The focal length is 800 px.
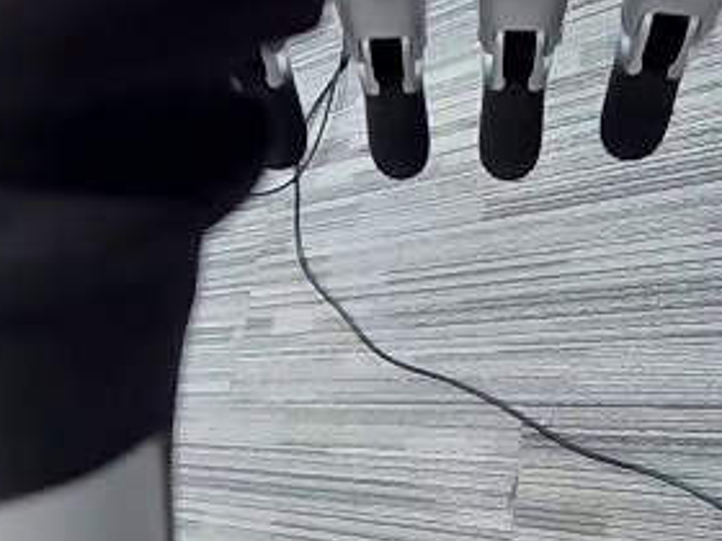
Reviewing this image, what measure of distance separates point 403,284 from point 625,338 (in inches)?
11.11

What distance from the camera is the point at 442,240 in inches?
33.41

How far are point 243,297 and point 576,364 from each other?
514mm

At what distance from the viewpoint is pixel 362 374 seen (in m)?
0.87

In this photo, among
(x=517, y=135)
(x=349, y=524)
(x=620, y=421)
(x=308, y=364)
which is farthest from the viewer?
(x=308, y=364)

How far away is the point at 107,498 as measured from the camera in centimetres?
7.0

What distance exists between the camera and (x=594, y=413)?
65.2cm

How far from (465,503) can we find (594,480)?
13.7cm

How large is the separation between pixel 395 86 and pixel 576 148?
2.006ft

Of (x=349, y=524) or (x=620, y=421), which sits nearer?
(x=620, y=421)

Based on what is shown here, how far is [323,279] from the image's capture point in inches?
38.09

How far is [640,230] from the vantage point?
0.67 meters

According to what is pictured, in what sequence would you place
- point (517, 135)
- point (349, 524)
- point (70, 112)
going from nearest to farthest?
point (70, 112) < point (517, 135) < point (349, 524)

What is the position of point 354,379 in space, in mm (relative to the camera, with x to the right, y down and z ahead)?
(-6, 119, 876)

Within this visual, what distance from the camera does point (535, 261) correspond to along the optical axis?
2.459 ft

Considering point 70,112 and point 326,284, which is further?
point 326,284

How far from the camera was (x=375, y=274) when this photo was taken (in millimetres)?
907

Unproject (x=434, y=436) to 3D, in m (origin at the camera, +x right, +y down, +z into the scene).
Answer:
(0.071, 0.161, 0.771)

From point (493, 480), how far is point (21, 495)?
679 millimetres

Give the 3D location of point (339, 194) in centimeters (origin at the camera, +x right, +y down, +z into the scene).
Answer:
(-2.3, -9.0, 99.9)

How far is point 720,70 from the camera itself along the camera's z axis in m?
0.67

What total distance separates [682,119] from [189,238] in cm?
69.2

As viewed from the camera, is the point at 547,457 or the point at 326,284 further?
the point at 326,284
